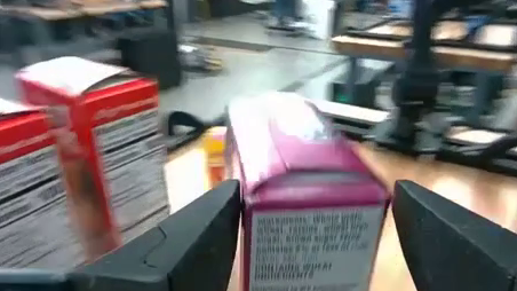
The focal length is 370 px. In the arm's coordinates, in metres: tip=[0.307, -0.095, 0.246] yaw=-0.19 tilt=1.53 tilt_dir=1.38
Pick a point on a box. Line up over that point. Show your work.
Box: at (303, 225)
Spot straight below the gripper: (322, 198)
Gap right in the picture ≈ -0.006 m
Gap up in the picture ≈ -0.015 m
Picture right, in the arm's axes = (cos(yaw), sin(yaw)) = (cos(-0.19), sin(-0.19)) = (0.982, -0.189)
Picture up, in the arm's axes = (-sin(yaw), cos(yaw)) = (0.189, 0.982)
Move = gap right × picture right + gap up × picture up = -0.006 × (0.982, -0.189) + (-0.015) × (0.189, 0.982) = (-0.009, -0.014) m
New position = tip + move = (0.307, -0.095) + (-0.009, -0.014) = (0.298, -0.109) m
Distance to move = √((-0.009)² + (-0.014)²) = 0.017 m
Lined up already (within 0.02 m)? 0.017 < 0.02, so yes
